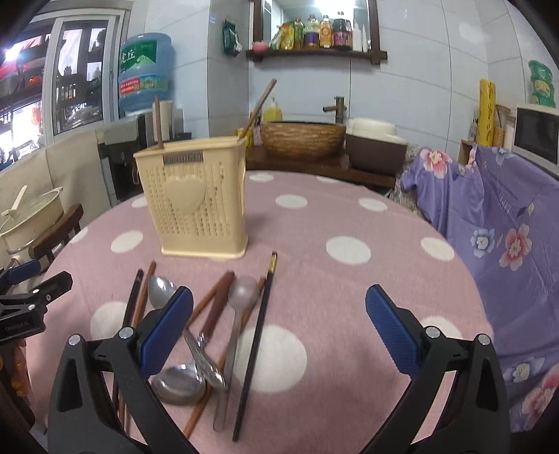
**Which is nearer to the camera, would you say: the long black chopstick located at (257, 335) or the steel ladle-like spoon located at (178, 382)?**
The steel ladle-like spoon.

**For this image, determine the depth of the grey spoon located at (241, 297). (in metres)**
0.212 m.

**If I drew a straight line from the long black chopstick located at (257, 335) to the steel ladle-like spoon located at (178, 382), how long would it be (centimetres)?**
8.8 cm.

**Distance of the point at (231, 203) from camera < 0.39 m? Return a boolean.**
True

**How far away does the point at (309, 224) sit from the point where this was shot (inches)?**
14.8 in.

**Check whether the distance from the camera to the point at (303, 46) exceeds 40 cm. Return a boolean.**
True

